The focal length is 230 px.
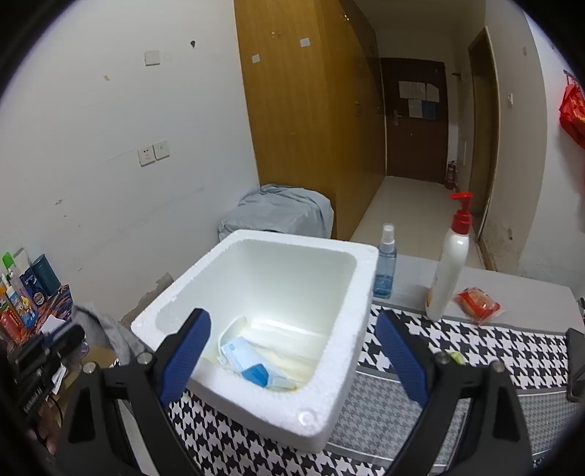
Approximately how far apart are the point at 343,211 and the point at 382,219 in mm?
783

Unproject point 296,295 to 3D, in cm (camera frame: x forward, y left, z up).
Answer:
(26.4, -0.4, -5.5)

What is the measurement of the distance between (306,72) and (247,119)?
53.6cm

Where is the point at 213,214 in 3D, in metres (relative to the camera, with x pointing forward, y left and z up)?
(1.309, 0.490, 0.214)

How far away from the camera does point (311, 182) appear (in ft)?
4.696

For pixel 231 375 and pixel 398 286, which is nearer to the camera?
pixel 231 375

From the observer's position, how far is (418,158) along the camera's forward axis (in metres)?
3.019

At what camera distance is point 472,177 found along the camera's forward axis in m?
1.876

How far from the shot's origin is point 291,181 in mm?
1503

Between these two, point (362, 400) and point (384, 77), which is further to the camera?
point (384, 77)

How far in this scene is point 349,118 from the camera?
144.8cm

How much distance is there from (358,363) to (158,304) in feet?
0.832

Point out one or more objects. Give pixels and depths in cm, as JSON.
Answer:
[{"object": "foam box", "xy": [328, 395], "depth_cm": 9.8}, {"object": "blue spray bottle", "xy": [385, 264], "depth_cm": 32.7}, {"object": "blue face mask", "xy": [249, 366], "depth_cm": 22.1}, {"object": "white pump bottle", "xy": [447, 267], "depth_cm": 24.7}, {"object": "red snack packet", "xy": [476, 300], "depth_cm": 27.7}]

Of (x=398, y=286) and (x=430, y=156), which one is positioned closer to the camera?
(x=398, y=286)

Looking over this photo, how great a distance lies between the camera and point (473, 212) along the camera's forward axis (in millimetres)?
2040

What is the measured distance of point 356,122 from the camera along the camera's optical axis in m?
1.591

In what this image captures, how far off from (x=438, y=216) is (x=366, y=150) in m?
1.100

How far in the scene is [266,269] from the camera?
0.262 metres
